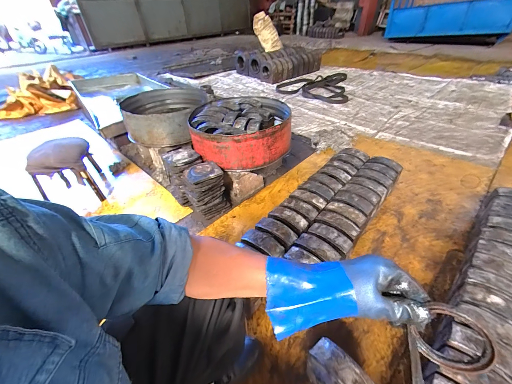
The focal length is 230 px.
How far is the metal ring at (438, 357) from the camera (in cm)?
30.3
